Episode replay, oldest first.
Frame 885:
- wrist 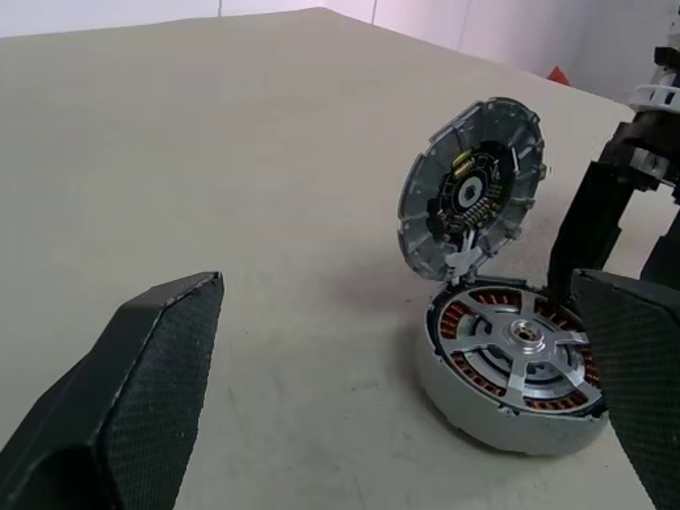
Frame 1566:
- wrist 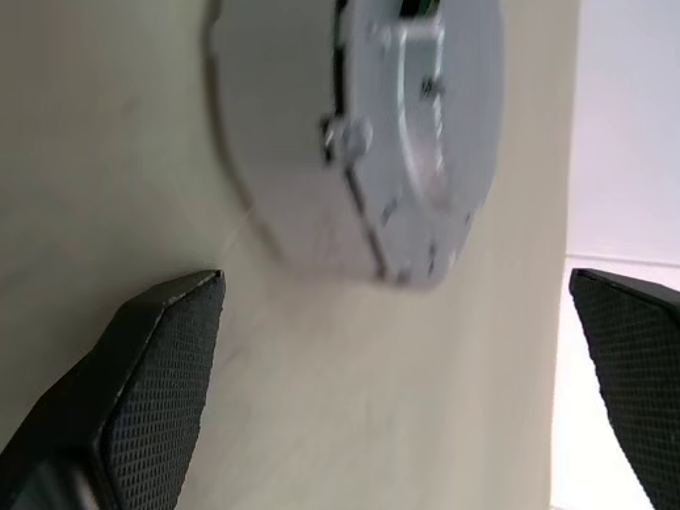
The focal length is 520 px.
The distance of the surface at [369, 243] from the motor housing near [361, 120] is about 1.1 in.
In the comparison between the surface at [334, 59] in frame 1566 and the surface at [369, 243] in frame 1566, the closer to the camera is the surface at [334, 59] in frame 1566.
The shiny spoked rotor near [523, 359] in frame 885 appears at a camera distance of 9.0 in.
